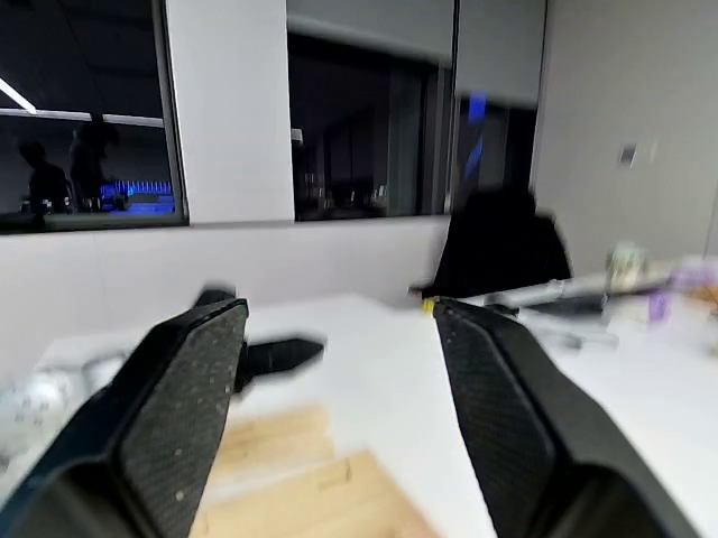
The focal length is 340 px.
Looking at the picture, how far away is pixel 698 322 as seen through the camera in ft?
2.639

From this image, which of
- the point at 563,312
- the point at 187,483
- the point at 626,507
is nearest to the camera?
the point at 626,507

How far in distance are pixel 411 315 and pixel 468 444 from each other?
811 millimetres

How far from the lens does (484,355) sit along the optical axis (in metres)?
0.072

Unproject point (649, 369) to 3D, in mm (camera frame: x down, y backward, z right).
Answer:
(140, -592, 522)

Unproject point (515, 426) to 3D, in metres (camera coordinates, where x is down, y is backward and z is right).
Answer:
(0.025, -0.061, 0.030)

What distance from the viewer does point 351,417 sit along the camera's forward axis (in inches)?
18.47

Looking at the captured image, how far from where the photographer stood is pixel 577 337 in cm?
72.2

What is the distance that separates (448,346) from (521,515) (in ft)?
0.135

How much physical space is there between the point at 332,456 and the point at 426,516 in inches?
4.77

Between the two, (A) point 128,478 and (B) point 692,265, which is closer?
(A) point 128,478

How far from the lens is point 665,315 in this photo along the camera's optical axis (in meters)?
0.837

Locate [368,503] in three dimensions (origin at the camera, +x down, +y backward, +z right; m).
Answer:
(0.194, -0.308, 0.018)

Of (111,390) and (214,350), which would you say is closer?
(111,390)

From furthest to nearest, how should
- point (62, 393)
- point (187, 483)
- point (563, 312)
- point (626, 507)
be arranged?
1. point (563, 312)
2. point (62, 393)
3. point (187, 483)
4. point (626, 507)

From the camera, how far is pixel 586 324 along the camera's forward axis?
797 millimetres

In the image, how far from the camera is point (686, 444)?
40.3 centimetres

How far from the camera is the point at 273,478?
0.358 meters

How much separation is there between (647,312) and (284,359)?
897 millimetres

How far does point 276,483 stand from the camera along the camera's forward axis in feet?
1.091

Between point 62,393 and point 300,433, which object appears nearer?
point 62,393

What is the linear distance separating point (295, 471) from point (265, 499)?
1.99 inches

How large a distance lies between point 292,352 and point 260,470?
0.594 ft
